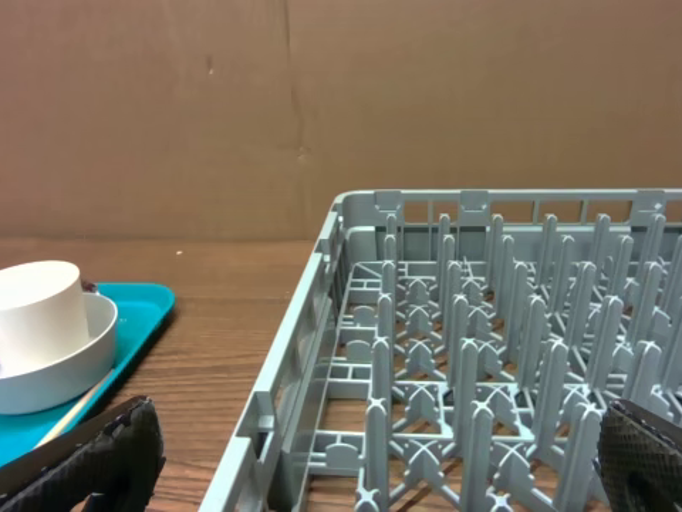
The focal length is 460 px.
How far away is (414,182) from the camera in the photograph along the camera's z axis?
59.8 cm

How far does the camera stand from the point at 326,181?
61.4 cm

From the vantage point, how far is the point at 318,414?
32.5 centimetres

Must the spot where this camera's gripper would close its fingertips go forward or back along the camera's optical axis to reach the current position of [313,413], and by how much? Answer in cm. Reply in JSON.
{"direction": "forward", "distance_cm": 21.4}

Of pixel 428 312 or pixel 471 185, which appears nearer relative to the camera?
pixel 428 312

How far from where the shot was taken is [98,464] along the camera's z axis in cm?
7.9

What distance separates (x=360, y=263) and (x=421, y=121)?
194 mm

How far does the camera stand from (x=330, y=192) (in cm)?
62.0

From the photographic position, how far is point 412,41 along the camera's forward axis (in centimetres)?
52.3

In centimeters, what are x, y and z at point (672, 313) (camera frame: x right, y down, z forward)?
(30.6, 5.3, 39.9)

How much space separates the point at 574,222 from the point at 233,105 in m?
0.434

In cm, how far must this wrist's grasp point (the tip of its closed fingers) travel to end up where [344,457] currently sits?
20.5

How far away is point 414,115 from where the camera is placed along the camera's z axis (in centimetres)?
56.1

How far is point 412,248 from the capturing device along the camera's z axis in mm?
519

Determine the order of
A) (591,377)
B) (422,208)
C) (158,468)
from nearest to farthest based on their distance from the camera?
(158,468)
(591,377)
(422,208)

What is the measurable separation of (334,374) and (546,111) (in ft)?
1.326

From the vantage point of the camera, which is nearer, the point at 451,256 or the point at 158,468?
the point at 158,468

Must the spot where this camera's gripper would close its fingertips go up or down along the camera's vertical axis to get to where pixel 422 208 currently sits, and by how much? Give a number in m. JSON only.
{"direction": "up", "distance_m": 0.088}

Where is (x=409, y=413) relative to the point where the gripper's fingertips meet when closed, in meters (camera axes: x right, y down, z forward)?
(0.040, 0.074, 0.220)

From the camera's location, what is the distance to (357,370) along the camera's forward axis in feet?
1.231

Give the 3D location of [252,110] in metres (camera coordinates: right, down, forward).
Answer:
(-0.110, -0.182, 0.585)

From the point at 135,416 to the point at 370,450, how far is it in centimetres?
16.5

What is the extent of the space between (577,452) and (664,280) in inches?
11.40

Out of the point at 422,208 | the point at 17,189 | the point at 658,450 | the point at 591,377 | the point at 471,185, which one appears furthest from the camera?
the point at 17,189

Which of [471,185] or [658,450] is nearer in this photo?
[658,450]

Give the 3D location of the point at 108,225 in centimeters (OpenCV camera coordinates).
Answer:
(-33.4, -4.4, 69.4)

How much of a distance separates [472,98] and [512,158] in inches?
3.59
